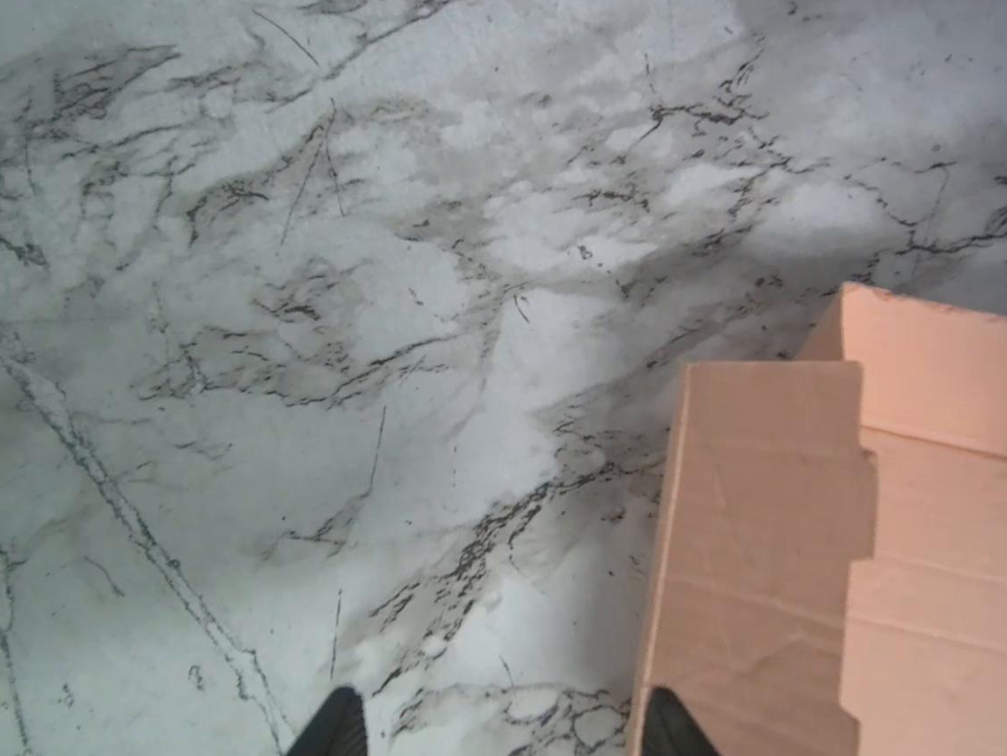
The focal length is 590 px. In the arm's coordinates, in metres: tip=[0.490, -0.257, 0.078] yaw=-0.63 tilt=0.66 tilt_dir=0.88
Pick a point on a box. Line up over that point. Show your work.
Box: at (999, 712)
Going straight down, the gripper lands at: (479, 629)
Offset right in the image ≈ 0.139 m
Offset up in the image ≈ -0.021 m
Image right, in the arm's axes = (cos(yaw), sin(yaw)) = (cos(-0.63), sin(-0.63)) = (0.808, -0.589)
Image up, in the arm's axes = (-sin(yaw), cos(yaw)) = (0.589, 0.808)
Move = offset right * image right + offset up * image up = 0.139 * (0.808, -0.589) + (-0.021) * (0.589, 0.808) = (0.100, -0.099) m
Goal = tip + move = (0.490, -0.257) + (0.100, -0.099) = (0.590, -0.356) m
Distance to move = sqrt(0.100^2 + (-0.099)^2) = 0.141 m
Lined up before the move (within 0.02 m)? 0.141 >= 0.02, so no
